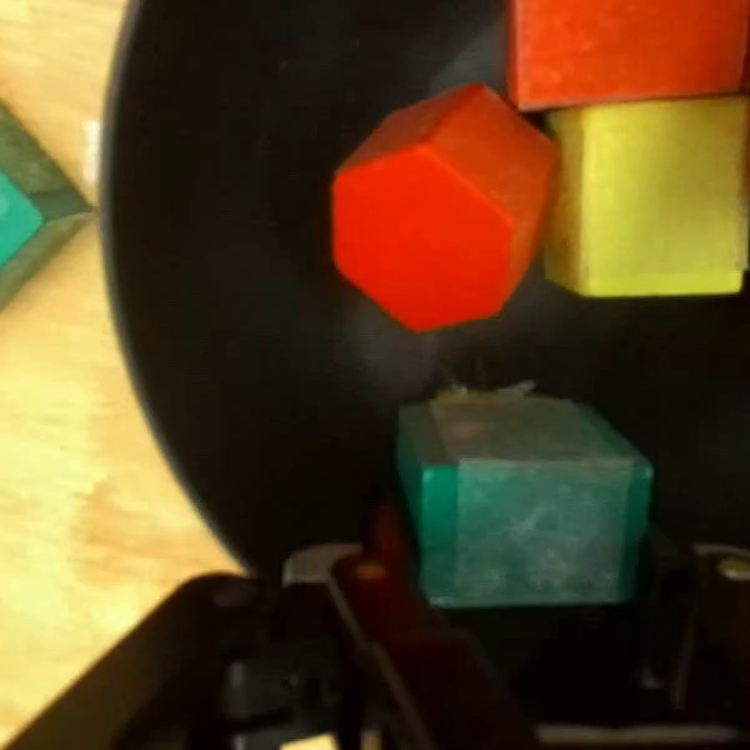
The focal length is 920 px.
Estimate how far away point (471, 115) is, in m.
0.158
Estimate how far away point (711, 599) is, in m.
0.119
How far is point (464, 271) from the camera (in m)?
0.162
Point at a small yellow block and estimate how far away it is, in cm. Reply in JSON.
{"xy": [658, 154], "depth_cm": 15.8}
